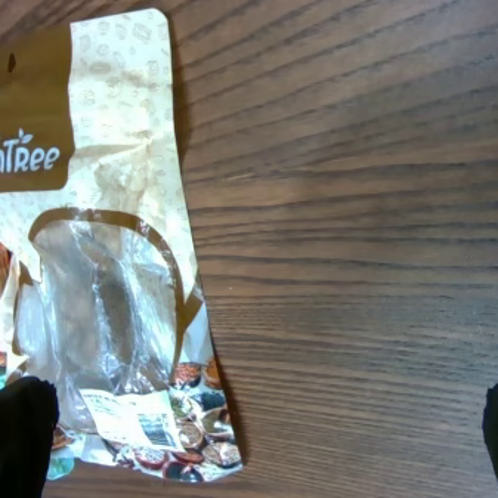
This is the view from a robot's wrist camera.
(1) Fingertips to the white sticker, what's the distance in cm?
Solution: Right now, the white sticker is 16.5 cm from the gripper tips.
